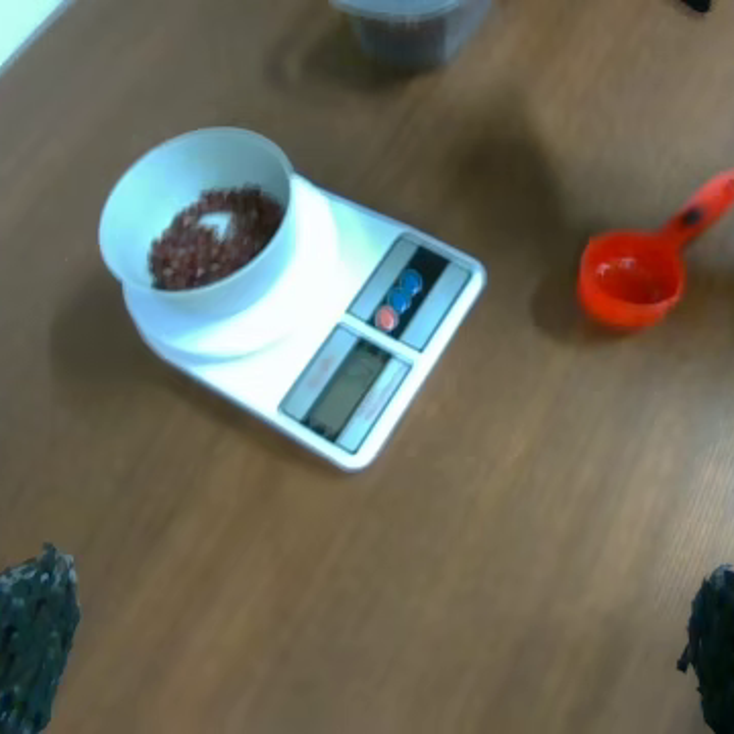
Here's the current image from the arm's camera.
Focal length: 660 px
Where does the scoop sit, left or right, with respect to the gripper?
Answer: right
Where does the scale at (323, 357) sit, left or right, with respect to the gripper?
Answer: left
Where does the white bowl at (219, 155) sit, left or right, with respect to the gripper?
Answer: left
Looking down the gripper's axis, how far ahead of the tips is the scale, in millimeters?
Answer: 293mm
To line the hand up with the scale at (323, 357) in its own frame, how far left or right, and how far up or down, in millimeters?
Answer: left: 44mm / down: 99mm
